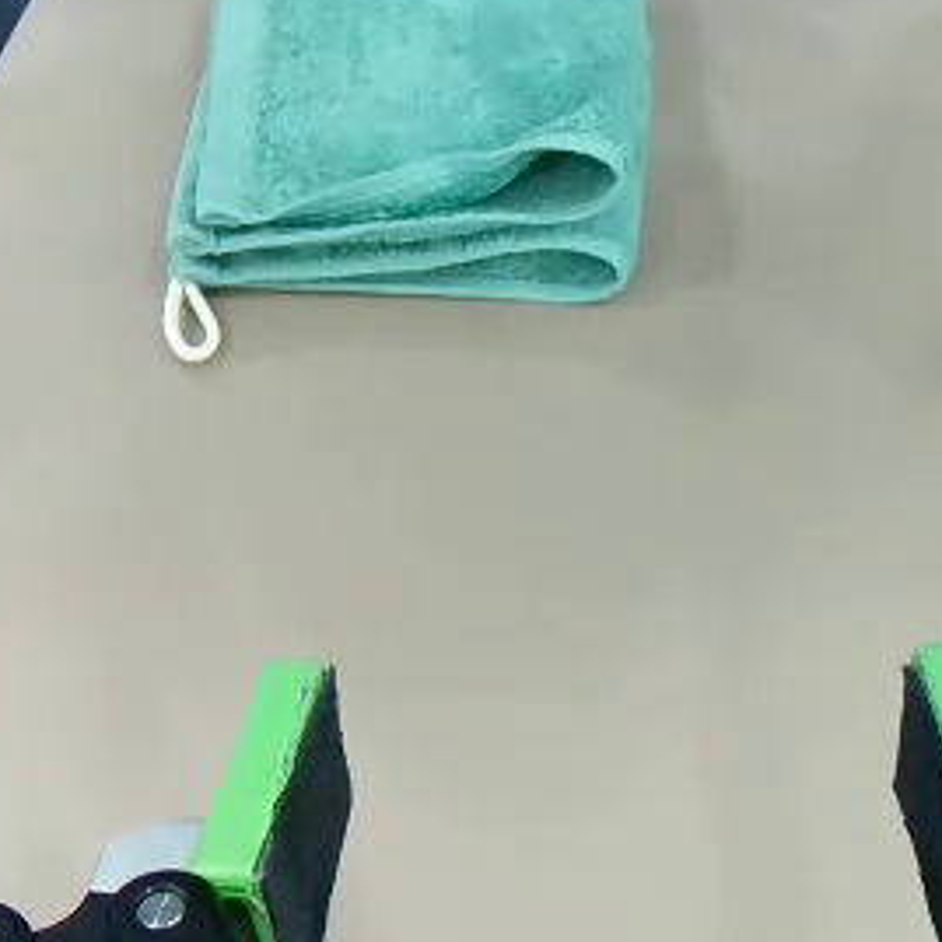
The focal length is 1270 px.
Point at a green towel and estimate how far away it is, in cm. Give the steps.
Position in the image: (421, 117)
Edges: (187, 143), (646, 143)
Size in pixels = 646 - 187 = 459 px
Physical size ≈ 17.2 cm
Distance = focal length · physical size / size in pixels = 1270 · 17.2 / 459 = 47.6 cm
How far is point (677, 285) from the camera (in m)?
0.450
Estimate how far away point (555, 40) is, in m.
0.479
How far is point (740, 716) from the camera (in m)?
0.365
